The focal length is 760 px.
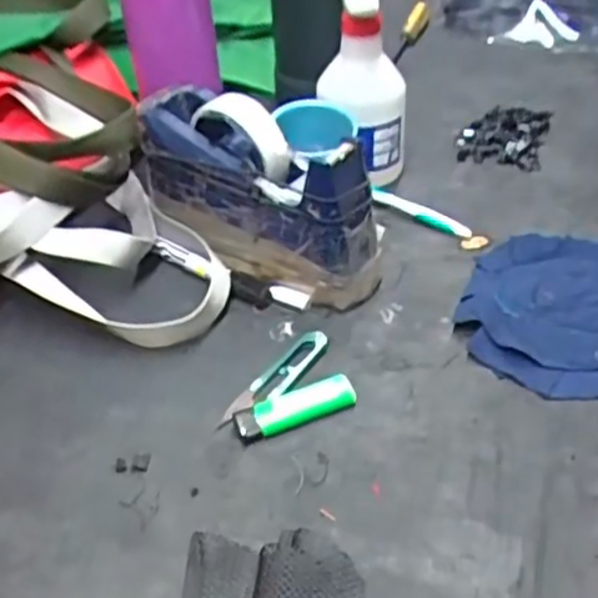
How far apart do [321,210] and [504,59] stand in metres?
0.46

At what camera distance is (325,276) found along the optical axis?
0.57 meters

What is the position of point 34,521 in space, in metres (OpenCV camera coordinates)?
(-0.157, 0.132, 0.455)

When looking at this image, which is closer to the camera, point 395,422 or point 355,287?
point 395,422

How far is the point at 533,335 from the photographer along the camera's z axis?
21.06 inches

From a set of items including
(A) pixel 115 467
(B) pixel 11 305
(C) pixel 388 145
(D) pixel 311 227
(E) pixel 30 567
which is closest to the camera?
(E) pixel 30 567

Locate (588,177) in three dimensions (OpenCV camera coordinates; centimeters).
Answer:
(27.3, -11.4, 70.7)

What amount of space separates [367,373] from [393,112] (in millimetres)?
255

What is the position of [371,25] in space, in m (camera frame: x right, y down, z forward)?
(0.061, -0.227, 0.642)

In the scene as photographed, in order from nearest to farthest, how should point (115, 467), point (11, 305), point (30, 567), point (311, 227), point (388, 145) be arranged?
point (30, 567) < point (115, 467) < point (311, 227) < point (11, 305) < point (388, 145)

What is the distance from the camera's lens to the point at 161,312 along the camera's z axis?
587mm

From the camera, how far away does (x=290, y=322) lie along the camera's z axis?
571mm

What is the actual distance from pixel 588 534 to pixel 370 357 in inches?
7.56

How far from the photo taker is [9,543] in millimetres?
444

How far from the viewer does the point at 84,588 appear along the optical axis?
0.42 metres

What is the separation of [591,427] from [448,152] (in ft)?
1.16

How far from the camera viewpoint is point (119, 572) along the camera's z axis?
1.385ft

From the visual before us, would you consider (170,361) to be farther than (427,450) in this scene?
Yes

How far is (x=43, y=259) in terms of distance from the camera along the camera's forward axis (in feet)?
1.94

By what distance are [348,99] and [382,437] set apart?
14.21 inches

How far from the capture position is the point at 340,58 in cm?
66.6

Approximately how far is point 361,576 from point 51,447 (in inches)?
8.66

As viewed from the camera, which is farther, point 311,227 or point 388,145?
point 388,145
